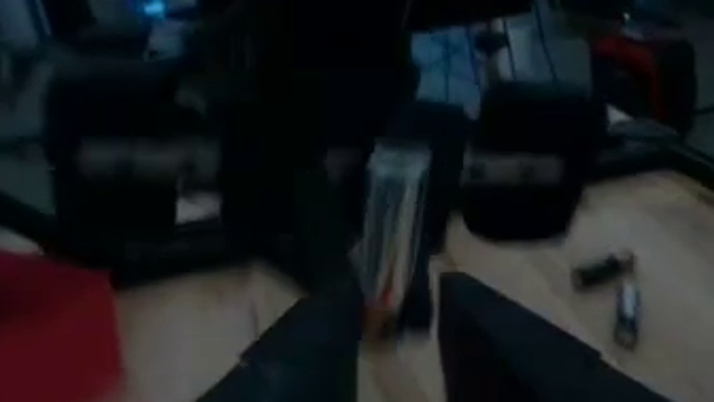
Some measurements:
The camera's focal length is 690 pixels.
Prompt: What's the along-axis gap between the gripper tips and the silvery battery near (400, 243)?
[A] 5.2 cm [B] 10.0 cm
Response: [A] 5.2 cm

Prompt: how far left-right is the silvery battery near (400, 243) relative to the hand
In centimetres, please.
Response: Right 0.6 cm

